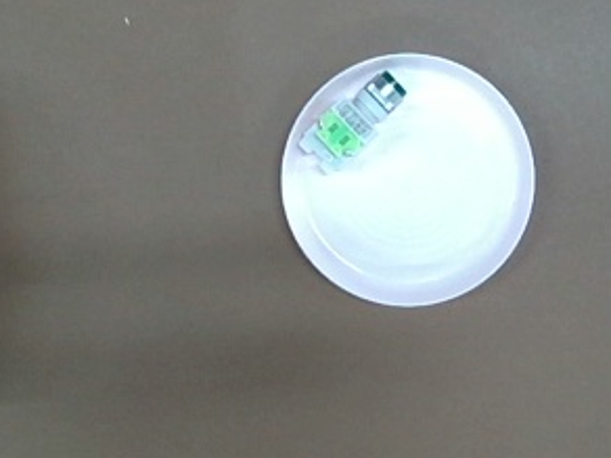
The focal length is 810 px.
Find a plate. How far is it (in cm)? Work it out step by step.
Position in the image: (423, 214)
Opposite edges: (281, 180), (534, 180)
Apparent span = 534 − 281 = 253 px
Physical span ≈ 18.6 cm
Depth = focal length × physical span ÷ apparent span = 810 × 18.6 ÷ 253 = 59.5 cm
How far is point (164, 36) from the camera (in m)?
0.604
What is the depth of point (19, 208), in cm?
61.6
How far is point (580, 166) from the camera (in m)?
0.606
